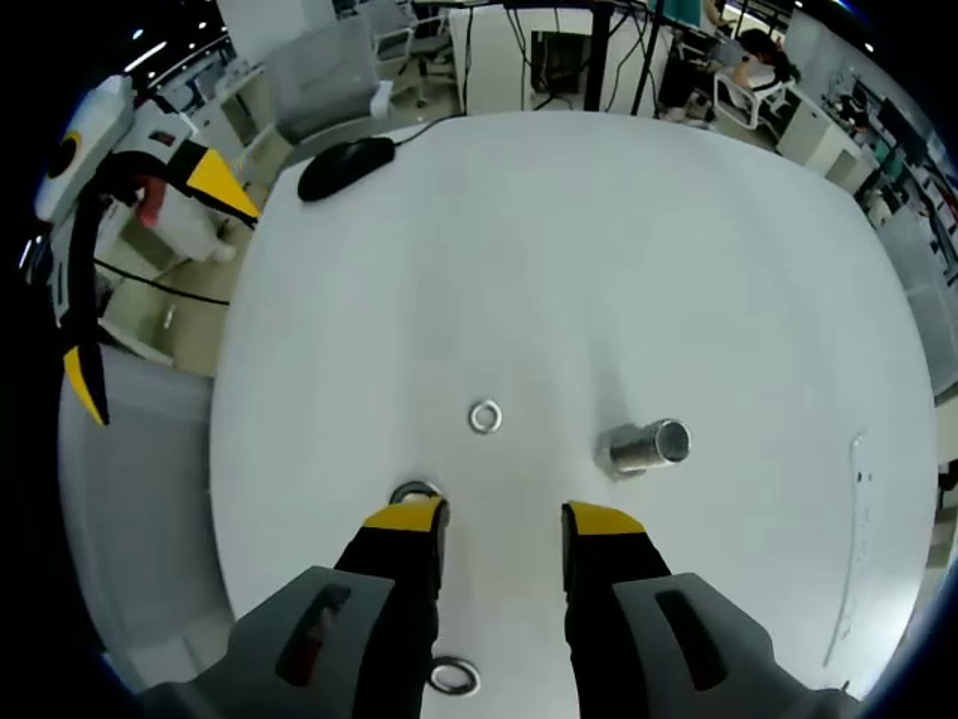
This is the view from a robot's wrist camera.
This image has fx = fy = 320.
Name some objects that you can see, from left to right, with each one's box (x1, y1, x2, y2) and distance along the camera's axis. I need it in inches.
black computer mouse: [298, 138, 395, 202], 9.2 in
metal ring: [389, 479, 442, 505], 6.5 in
metal ring: [469, 398, 503, 434], 6.9 in
metal cylinder: [600, 419, 690, 476], 5.2 in

